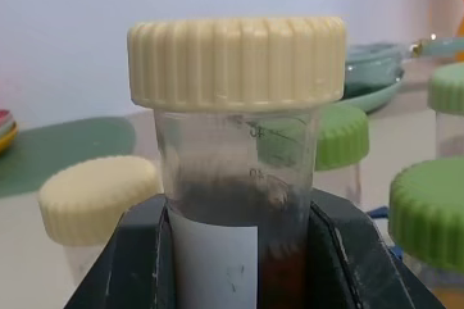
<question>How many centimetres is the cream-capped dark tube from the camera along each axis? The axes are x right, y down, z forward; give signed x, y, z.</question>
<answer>(0.5, -1.0, 6.8)</answer>
